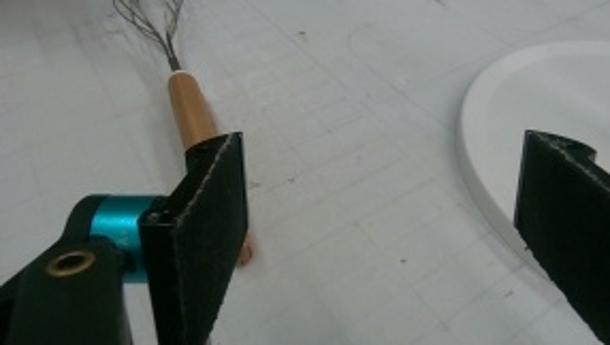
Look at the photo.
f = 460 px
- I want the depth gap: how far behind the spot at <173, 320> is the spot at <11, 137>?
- About 19.4 cm
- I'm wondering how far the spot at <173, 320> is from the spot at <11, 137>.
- About 24.5 cm
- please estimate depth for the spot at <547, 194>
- About 9.0 cm
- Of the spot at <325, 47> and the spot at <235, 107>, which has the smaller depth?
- The spot at <235, 107>
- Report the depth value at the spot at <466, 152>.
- About 22.7 cm
